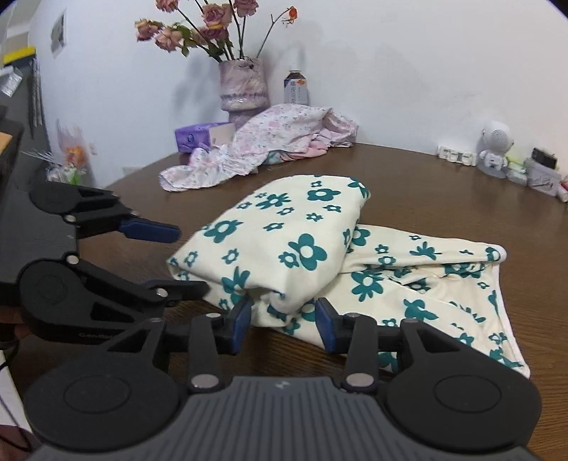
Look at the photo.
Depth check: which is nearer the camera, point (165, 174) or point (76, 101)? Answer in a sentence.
That's point (165, 174).
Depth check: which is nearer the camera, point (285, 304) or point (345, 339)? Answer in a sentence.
That's point (345, 339).
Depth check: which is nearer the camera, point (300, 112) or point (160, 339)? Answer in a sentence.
That's point (160, 339).
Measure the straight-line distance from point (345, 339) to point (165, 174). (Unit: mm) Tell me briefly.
Roughly 435 millimeters in a straight line.
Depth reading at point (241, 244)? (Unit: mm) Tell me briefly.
Depth: 190 millimeters.
